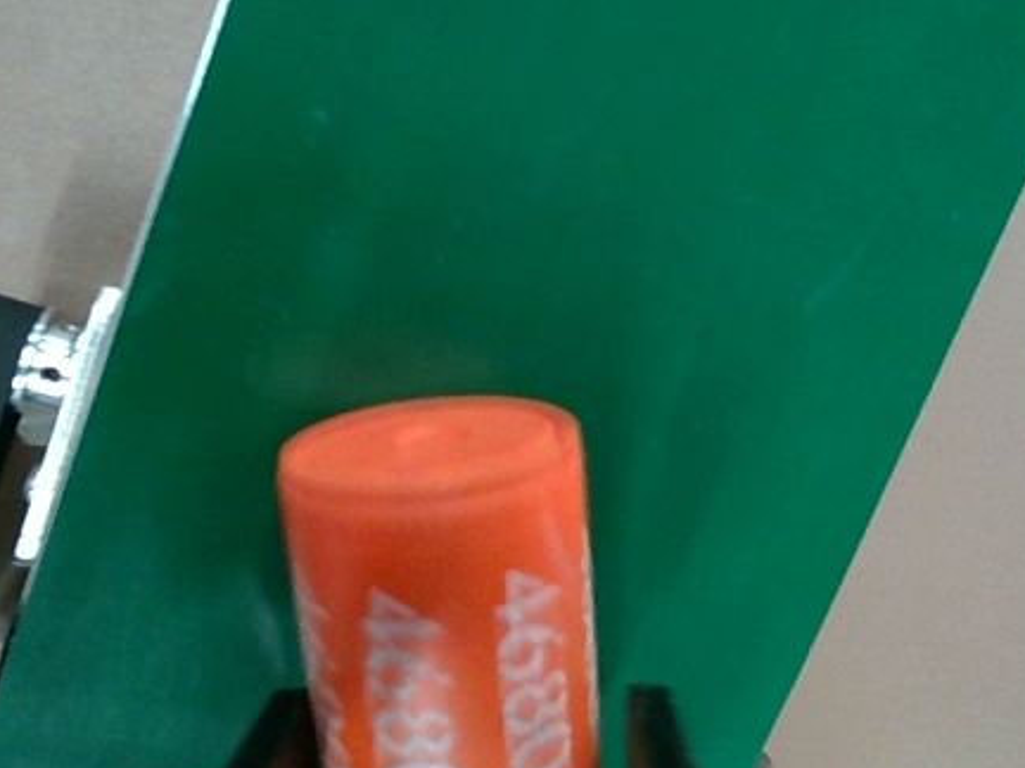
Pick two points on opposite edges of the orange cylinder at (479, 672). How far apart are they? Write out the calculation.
True size ≈ 4.3 cm
Edge pixels: (310, 681), (594, 666)
Size in pixels = √((594 − 310)² + (681 − 666)²) = 284 px
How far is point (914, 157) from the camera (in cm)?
17.1
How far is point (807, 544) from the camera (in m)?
0.187
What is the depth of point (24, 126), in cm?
19.4
